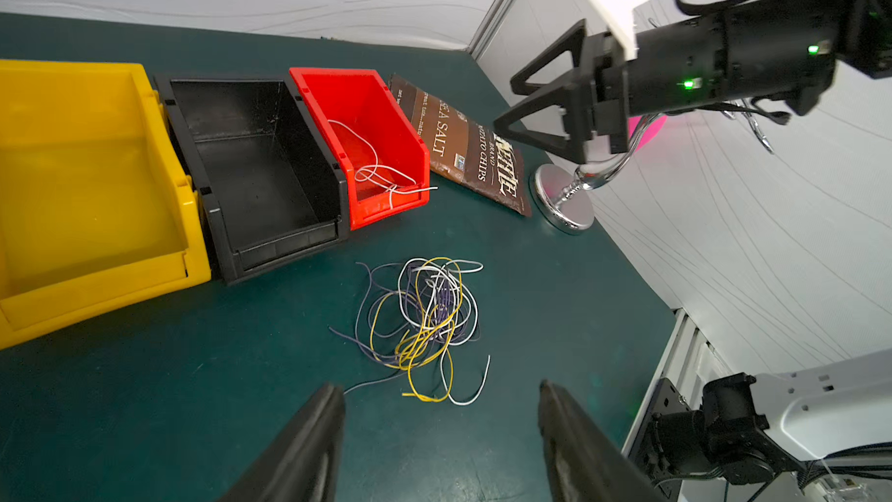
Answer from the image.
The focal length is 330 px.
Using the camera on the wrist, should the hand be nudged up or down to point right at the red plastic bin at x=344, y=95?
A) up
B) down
A)
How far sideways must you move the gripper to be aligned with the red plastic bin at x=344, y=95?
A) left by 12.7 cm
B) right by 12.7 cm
A)
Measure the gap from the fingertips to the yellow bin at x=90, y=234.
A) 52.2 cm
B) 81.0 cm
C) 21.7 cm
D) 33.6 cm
D)
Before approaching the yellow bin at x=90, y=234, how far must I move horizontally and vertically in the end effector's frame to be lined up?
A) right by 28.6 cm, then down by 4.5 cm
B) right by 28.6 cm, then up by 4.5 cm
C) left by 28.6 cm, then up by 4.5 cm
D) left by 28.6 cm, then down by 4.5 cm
D)
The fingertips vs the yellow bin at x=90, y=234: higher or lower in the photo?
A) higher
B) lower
B)
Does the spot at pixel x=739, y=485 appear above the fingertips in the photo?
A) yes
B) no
B)
